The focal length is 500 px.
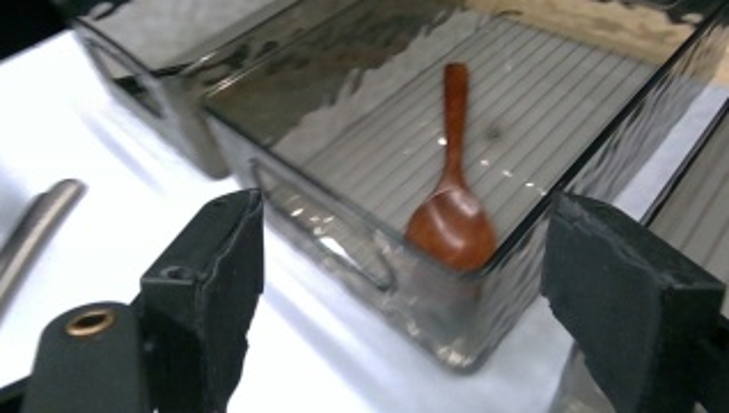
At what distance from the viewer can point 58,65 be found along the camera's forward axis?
41.7cm

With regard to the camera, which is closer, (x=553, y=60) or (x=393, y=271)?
(x=393, y=271)

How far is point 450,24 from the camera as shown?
0.336m

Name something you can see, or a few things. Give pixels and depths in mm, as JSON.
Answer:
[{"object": "wooden spoon", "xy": [455, 212], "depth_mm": 237}]

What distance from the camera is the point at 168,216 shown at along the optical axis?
285 mm

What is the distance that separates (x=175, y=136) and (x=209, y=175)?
31 millimetres

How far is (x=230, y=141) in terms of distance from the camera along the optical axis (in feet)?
0.719

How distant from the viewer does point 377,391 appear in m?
0.205

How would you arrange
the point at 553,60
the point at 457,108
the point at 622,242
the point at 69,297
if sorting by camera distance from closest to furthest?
the point at 622,242, the point at 69,297, the point at 457,108, the point at 553,60

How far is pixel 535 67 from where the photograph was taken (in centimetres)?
32.5

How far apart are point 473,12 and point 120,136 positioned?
26.3 cm

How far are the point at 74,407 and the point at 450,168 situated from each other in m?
0.224

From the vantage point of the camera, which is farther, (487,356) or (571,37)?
(571,37)

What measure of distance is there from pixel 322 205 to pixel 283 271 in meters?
0.074

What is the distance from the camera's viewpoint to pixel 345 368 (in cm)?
21.3

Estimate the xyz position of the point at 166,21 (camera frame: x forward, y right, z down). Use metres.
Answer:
(0.373, -0.153, -0.142)

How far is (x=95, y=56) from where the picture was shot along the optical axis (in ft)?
1.066

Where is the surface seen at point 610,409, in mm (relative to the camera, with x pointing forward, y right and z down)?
(145, 70, 58)
